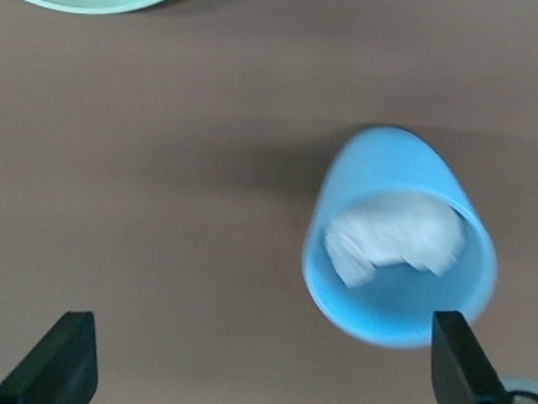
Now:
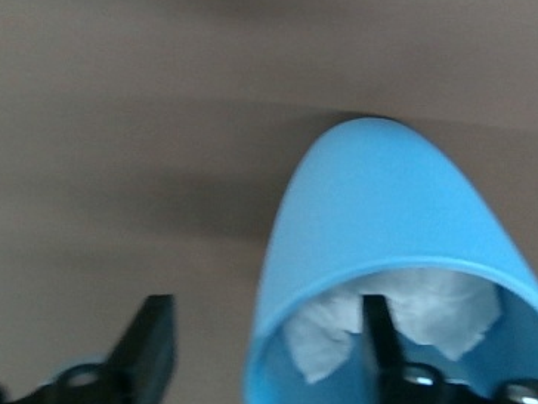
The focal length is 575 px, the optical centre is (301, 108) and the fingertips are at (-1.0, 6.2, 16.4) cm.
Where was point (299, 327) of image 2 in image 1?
[337, 250]
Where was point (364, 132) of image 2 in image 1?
[378, 134]
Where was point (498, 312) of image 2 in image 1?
[464, 243]
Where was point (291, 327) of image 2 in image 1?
[332, 249]
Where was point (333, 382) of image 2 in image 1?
[363, 290]
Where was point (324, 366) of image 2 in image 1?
[356, 279]
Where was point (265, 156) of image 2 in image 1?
[316, 153]
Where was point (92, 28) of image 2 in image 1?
[206, 73]
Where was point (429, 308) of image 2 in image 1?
[421, 244]
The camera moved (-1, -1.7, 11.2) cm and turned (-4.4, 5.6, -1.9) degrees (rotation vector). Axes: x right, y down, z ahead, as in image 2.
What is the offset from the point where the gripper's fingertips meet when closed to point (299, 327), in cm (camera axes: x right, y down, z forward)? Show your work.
In image 1: (337, 250)
Lens distortion: small
With the camera's turn undone = (337, 250) rotated by (4.4, -5.6, 1.9) degrees = (277, 204)
Shift in y = 204 - 327 = -123 px
Pixels from centre = 204 - 108 = 96 px
Depth = (focal length * move down - pixels from centre * move ahead) / shift = (575 * (-1.7) - 96 * 11.2) / (-123) = (-977.5 - 1075.2) / (-123) = -2052.7 / (-123) = 16.7 cm
Right of the camera = (x - centre x) * depth / focal length = (299 - 301) * 16.7 / 575 = -0.1 cm
Down from the camera = (y - centre y) * depth / focal length = (327 - 108) * 16.7 / 575 = 6.4 cm
From the fingertips = (right, down, depth) - fingertips = (-0.1, 6.4, 16.7) - (-1.0, 6.2, 16.4) = (0.9, 0.2, 0.3) cm
Would the fingertips close on that exact spot? yes
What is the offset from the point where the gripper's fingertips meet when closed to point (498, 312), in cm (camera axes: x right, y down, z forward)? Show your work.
In image 1: (464, 243)
Lens distortion: small
With the camera's turn undone = (464, 243) rotated by (4.4, -5.6, 1.9) degrees = (399, 199)
Shift in y = 199 - 312 = -113 px
Pixels from centre = 199 - 108 = 91 px
Depth = (focal length * move down - pixels from centre * move ahead) / shift = (575 * (-1.7) - 91 * 11.2) / (-113) = (-977.5 - 1019.2) / (-113) = -1996.7 / (-113) = 17.7 cm
Right of the camera = (x - centre x) * depth / focal length = (498 - 301) * 17.7 / 575 = 6.1 cm
Down from the camera = (y - centre y) * depth / focal length = (312 - 108) * 17.7 / 575 = 6.3 cm
From the fingertips = (right, down, depth) - fingertips = (6.1, 6.3, 17.7) - (-1.0, 6.2, 16.4) = (7.1, 0.1, 1.3) cm
Would the fingertips close on that exact spot? no
